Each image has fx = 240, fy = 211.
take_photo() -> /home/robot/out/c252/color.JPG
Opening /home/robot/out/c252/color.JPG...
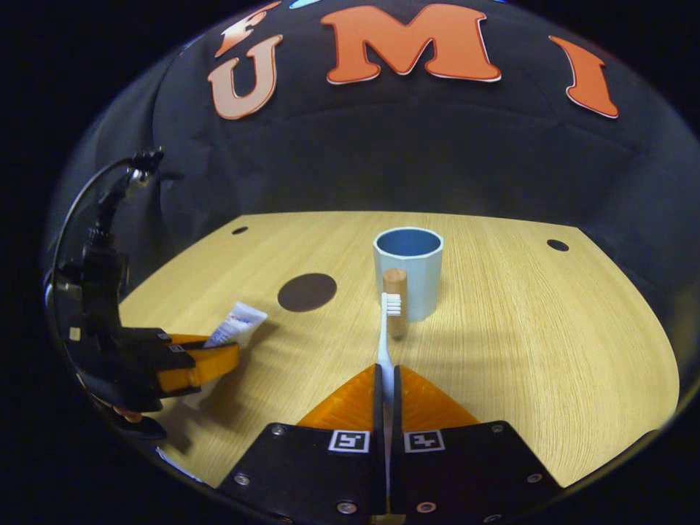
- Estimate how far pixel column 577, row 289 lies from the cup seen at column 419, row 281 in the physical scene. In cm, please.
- ~27.3 centimetres
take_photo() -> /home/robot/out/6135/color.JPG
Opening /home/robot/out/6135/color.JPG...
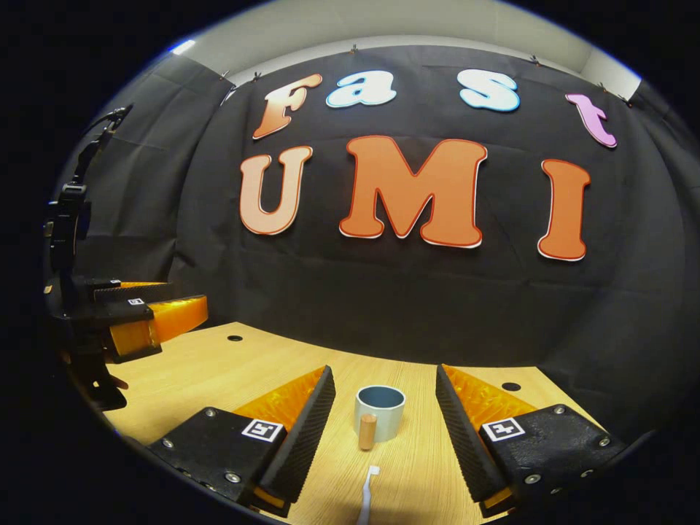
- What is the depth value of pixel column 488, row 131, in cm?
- ~42.1 centimetres
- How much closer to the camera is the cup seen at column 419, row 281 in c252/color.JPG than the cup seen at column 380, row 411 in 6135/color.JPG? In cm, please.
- 3.7 centimetres
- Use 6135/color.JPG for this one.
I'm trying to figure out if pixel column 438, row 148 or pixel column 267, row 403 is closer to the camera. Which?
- pixel column 267, row 403
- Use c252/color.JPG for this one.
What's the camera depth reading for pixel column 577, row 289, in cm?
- ~22.2 centimetres
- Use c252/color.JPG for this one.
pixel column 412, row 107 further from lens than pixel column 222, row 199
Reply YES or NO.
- NO
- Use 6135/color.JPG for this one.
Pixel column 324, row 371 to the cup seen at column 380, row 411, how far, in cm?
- ~20.2 centimetres
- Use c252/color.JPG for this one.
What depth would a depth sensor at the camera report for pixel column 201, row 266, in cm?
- ~46.5 centimetres
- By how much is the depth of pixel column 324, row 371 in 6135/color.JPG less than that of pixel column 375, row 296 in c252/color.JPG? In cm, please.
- 16.4 centimetres
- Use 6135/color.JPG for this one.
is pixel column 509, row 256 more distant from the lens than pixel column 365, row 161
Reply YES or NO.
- NO
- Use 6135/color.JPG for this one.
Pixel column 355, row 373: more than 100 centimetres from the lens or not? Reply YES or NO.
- NO
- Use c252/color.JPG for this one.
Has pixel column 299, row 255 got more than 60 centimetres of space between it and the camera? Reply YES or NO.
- NO
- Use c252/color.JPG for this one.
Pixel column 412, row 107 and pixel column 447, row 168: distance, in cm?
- ~17.2 centimetres
